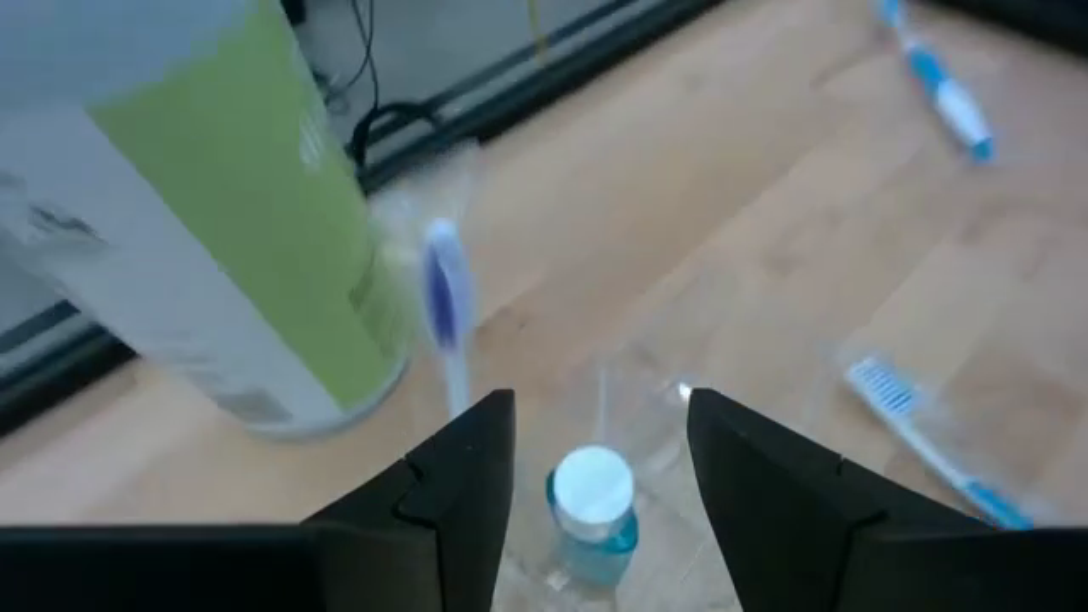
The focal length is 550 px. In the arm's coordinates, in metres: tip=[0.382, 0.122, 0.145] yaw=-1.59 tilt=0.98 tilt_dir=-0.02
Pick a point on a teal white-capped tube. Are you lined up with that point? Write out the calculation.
Teal white-capped tube: pixel (592, 498)
Going straight down, the gripper lands at: (584, 498)
Error right in the image ~ 0.002 m
Error up in the image ~ 0.000 m
Image right, in the arm's axes = (cos(yaw), sin(yaw)) = (cos(-1.59), sin(-1.59)) = (-0.019, -1.000)
Image up, in the arm's axes = (-sin(yaw), cos(yaw)) = (1.000, -0.019)
Move = error right * image right + error up * image up = 0.002 * (-0.019, -1.000) + 0.000 * (1.000, -0.019) = (0.000, -0.002) m
Goal = tip + move = (0.382, 0.122) + (0.000, -0.002) = (0.382, 0.120) m
Length of the move = sqrt(0.000**2 + (-0.002)**2) = 0.002 m
Lined up (within 0.02 m)? 0.002 < 0.02, so yes
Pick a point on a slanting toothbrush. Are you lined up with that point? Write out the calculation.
Slanting toothbrush: pixel (444, 305)
Going straight down, the gripper lands at: (584, 498)
Error right in the image ~ -0.036 m
Error up in the image ~ 0.031 m
Image right, in the arm's axes = (cos(yaw), sin(yaw)) = (cos(-1.59), sin(-1.59)) = (-0.019, -1.000)
Image up, in the arm's axes = (-sin(yaw), cos(yaw)) = (1.000, -0.019)
Move = error right * image right + error up * image up = -0.036 * (-0.019, -1.000) + 0.031 * (1.000, -0.019) = (0.032, 0.035) m
Goal = tip + move = (0.382, 0.122) + (0.032, 0.035) = (0.414, 0.157) m
Length of the move = sqrt(0.032**2 + 0.035**2) = 0.047 m
Lined up (within 0.02 m)? 0.047 >= 0.02, so no
